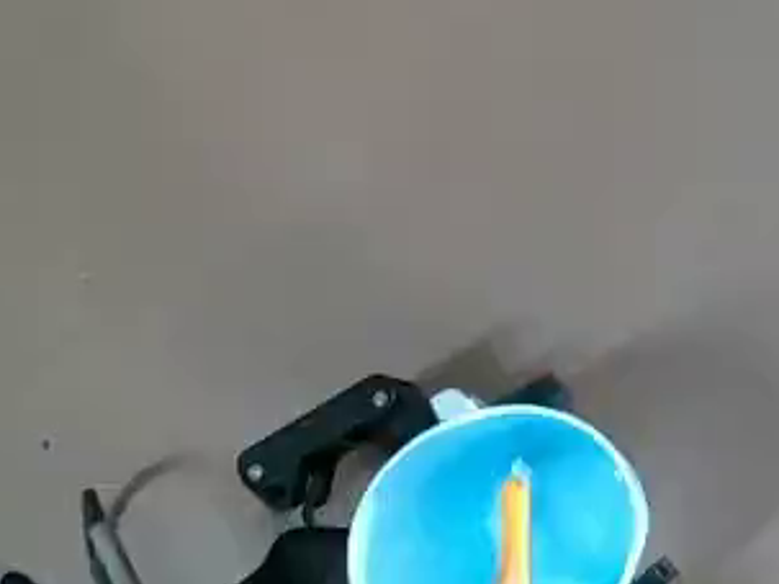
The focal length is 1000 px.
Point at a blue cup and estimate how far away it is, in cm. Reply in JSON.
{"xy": [425, 526], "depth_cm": 28.7}
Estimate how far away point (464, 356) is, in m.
0.352
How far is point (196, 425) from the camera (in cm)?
38.4
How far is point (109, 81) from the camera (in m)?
0.392
